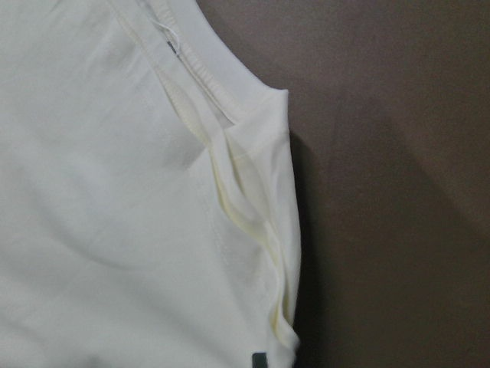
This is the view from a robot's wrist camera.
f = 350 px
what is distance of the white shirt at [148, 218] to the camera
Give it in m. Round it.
0.23 m
